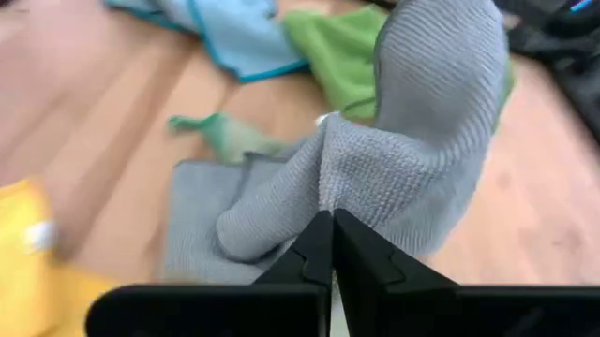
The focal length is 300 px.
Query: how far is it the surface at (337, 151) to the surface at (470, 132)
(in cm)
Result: 5.1 cm
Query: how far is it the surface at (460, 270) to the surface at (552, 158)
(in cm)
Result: 25.1 cm
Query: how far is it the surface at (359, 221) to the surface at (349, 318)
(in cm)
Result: 2.8 cm
